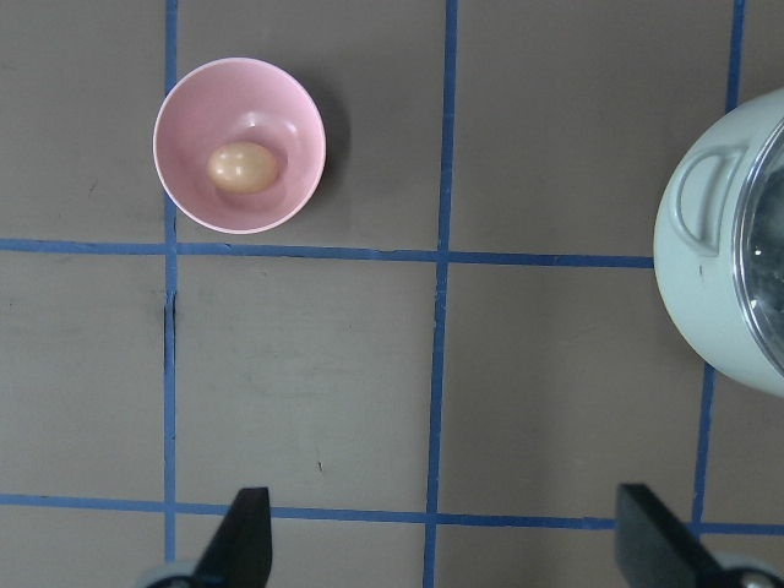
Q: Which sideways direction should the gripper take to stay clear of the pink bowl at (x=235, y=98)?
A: right
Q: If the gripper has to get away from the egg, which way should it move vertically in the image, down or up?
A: down
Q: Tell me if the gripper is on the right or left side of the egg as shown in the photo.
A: right
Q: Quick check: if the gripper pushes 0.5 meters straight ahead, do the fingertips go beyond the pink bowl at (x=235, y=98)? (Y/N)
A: Y
